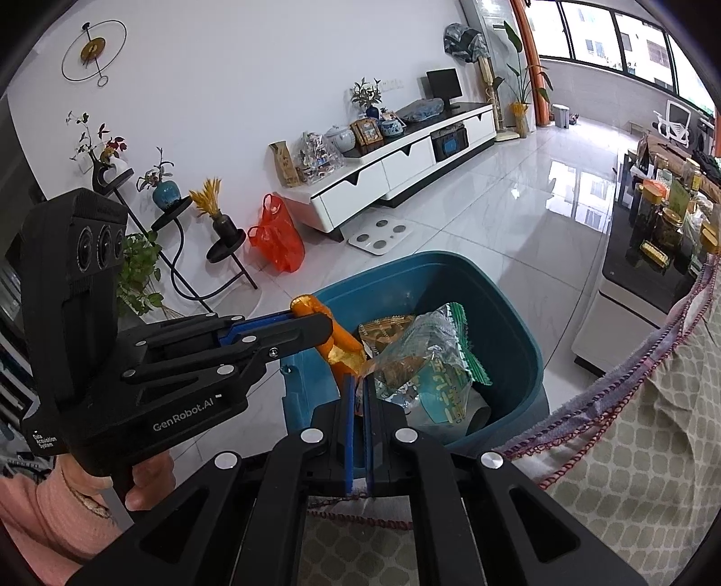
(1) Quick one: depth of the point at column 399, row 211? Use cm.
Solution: It's 155.7 cm away.
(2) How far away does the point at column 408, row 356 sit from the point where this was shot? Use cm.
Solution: Looks like 11.6 cm.
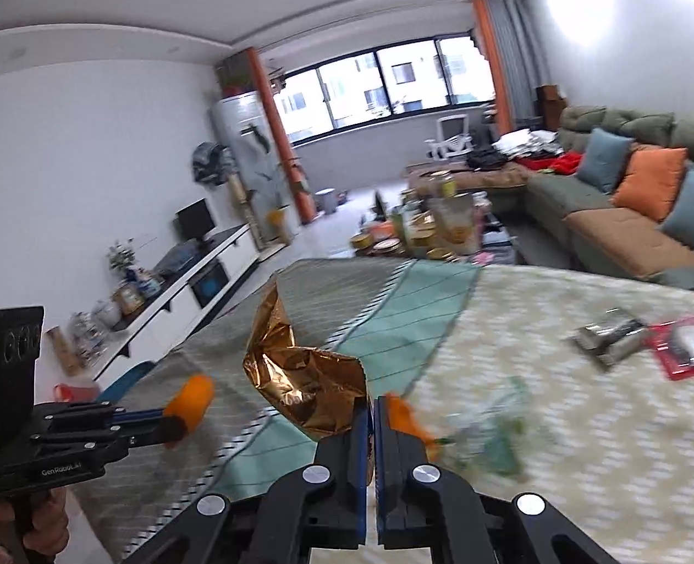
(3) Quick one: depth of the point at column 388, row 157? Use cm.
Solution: It's 440.3 cm away.
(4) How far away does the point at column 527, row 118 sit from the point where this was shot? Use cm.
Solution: Looks like 279.5 cm.
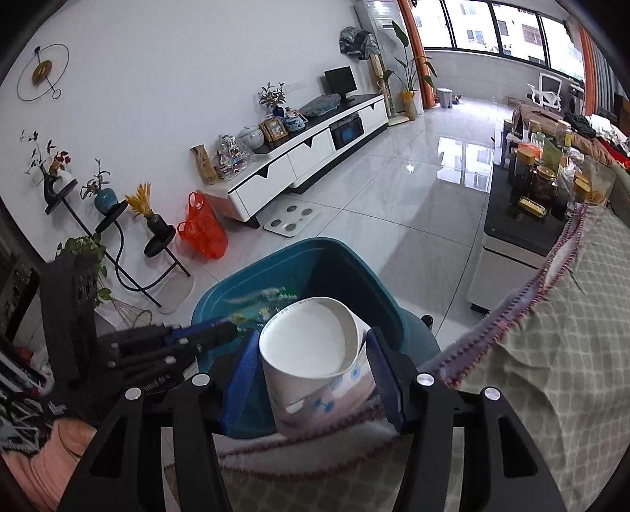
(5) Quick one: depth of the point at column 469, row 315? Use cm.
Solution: It's 76.5 cm away.
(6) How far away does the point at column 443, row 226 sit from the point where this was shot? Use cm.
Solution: Looks like 109.0 cm.
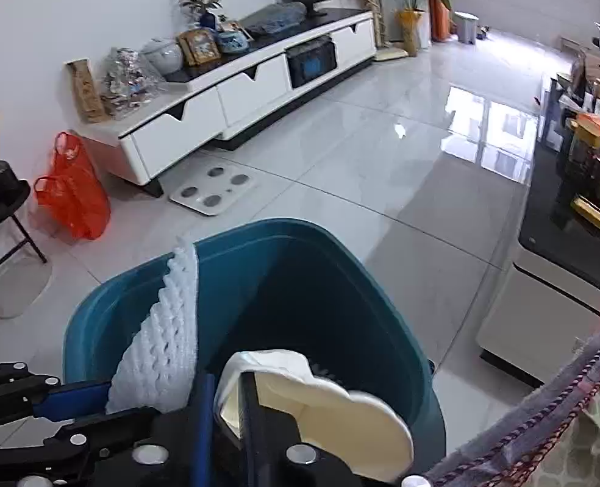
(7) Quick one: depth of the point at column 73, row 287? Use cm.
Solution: It's 113.2 cm away.
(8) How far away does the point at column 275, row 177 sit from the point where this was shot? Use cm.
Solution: Looks like 146.8 cm.
